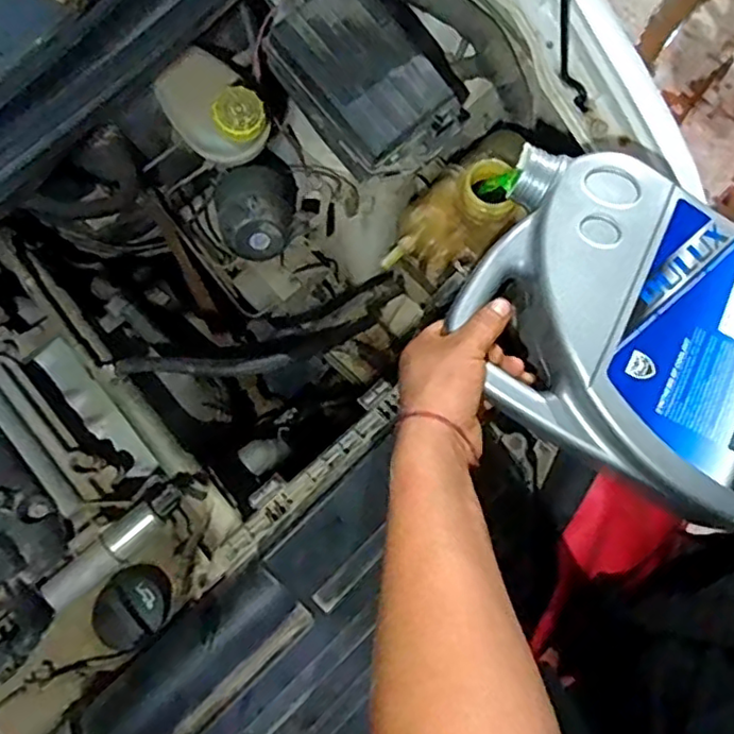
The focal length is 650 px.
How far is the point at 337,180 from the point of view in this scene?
2.163ft

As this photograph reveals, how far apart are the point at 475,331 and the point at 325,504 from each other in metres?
0.174

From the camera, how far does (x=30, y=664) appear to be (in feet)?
1.834

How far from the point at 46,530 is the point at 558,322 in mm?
457

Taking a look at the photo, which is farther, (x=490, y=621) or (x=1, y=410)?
(x=1, y=410)

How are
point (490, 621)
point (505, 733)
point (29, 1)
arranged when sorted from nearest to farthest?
1. point (505, 733)
2. point (490, 621)
3. point (29, 1)

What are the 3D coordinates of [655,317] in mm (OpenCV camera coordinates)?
(214, -37, 468)

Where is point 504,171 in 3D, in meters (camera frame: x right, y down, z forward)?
(0.123, -0.176, 0.566)

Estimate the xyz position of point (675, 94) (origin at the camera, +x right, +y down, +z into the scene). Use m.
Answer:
(0.793, -0.703, 1.584)

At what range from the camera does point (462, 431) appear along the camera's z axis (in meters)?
0.445

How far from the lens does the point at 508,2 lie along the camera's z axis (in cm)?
54.5

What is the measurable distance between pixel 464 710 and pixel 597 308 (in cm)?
28.9

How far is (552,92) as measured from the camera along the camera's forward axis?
22.33 inches

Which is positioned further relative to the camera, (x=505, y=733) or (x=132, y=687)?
(x=132, y=687)

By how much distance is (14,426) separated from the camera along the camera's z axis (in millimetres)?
624

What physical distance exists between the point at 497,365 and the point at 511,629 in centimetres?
20.3

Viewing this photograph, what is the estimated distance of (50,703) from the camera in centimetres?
55.4

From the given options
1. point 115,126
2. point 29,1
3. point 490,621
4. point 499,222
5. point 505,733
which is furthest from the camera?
point 115,126

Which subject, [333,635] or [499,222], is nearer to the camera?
[333,635]

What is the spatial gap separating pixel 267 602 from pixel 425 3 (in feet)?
1.830

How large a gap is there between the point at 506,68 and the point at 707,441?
1.322 feet

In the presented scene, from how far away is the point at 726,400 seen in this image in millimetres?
462

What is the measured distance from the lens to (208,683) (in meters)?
0.498
